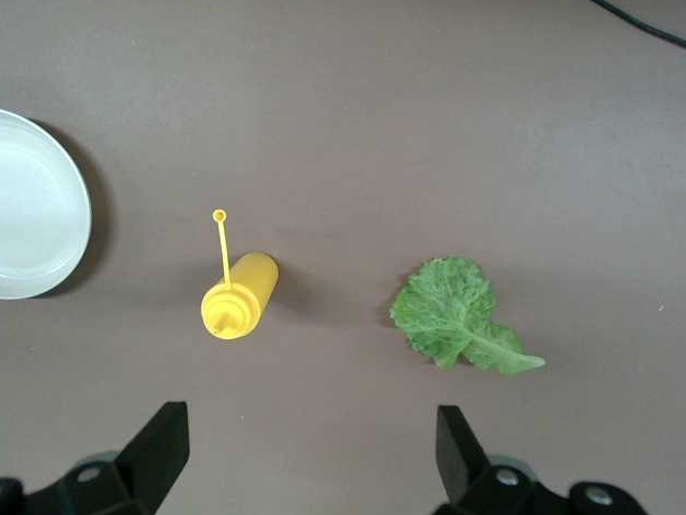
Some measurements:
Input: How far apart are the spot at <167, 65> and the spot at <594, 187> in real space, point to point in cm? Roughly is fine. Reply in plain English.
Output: A string stretched from the spot at <167, 65> to the spot at <594, 187> would measure 47 cm.
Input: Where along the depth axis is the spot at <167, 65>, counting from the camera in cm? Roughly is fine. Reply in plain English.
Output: The camera is separated from the spot at <167, 65> by 43 cm.
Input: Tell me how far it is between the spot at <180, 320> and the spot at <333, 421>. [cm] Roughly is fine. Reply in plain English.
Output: In the real scene, the spot at <180, 320> and the spot at <333, 421> are separated by 22 cm, point to point.
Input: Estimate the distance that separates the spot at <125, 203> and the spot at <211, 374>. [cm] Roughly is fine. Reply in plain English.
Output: A straight line from the spot at <125, 203> to the spot at <211, 374> would be 22 cm long.
